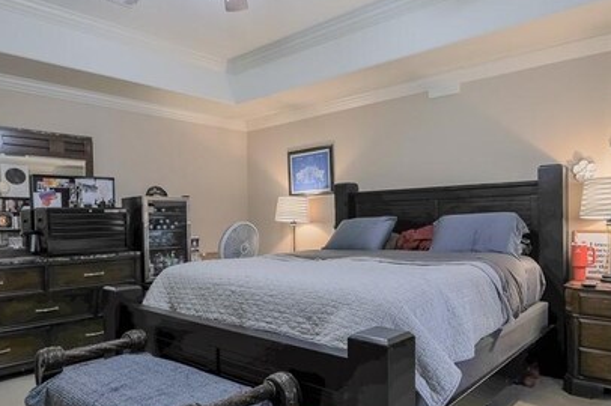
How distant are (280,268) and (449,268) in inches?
35.1

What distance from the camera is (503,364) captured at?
87.3 inches

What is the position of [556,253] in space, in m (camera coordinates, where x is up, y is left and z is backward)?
(-0.34, -1.71, -2.93)

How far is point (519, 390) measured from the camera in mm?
2705

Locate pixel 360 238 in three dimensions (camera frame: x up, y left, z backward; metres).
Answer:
(-0.29, -0.45, -3.65)

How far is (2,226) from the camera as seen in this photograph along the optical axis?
12.8 feet

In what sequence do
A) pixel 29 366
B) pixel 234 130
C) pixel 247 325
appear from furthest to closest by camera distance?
pixel 234 130
pixel 29 366
pixel 247 325

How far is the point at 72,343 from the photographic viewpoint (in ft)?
12.2

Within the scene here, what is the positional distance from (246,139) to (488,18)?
3360 mm

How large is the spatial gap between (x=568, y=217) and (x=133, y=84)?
145 inches

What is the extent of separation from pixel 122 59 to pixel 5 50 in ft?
2.68

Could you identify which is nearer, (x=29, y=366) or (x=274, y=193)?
(x=29, y=366)

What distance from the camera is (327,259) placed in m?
2.88

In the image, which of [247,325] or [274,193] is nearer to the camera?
[247,325]

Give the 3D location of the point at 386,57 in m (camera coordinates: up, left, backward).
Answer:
(1.11, -0.64, -3.58)

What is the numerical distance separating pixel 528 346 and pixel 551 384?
48 cm

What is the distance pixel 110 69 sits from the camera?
13.3 feet

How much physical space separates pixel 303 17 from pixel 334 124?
1.24 metres

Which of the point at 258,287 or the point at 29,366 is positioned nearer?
the point at 258,287

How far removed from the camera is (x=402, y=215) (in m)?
3.93

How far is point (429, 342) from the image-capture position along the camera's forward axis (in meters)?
1.60

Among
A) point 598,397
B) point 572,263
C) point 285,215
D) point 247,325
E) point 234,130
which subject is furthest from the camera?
point 234,130

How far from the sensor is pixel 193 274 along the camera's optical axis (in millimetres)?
2473
